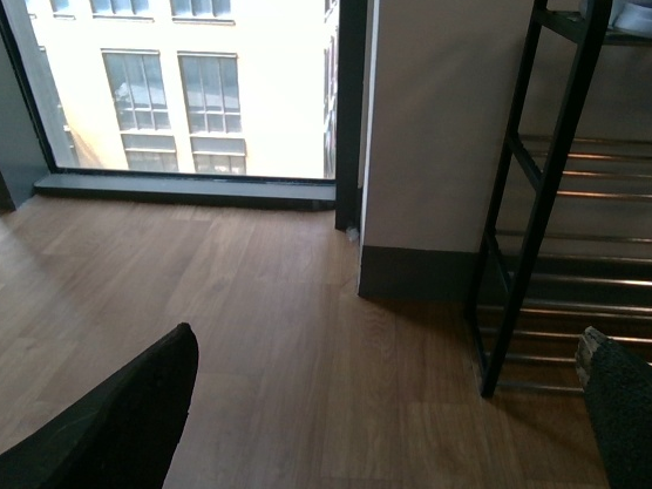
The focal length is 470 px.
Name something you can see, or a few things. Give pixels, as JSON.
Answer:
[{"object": "large window", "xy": [190, 60]}]

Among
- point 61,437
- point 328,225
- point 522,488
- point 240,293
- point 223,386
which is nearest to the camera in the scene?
point 61,437

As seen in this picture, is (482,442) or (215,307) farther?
(215,307)

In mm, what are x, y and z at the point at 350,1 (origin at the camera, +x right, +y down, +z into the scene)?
(42, -416, 794)

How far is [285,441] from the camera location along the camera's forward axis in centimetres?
63.5

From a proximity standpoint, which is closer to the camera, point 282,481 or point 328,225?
point 282,481

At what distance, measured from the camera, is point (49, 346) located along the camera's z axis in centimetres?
79.9

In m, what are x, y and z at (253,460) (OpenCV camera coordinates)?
(-0.093, 0.281, 0.612)

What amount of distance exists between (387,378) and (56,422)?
687 mm

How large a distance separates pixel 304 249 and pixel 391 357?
35.7 cm

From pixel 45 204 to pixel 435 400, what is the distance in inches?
43.68

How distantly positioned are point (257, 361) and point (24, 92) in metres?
0.98

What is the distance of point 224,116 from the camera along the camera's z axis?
1.24 meters

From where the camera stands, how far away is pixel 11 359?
0.78 m

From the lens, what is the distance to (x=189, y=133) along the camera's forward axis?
49.95 inches

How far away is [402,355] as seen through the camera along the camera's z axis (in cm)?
75.3

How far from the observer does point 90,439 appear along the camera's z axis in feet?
0.22

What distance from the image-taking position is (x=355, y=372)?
0.73 m
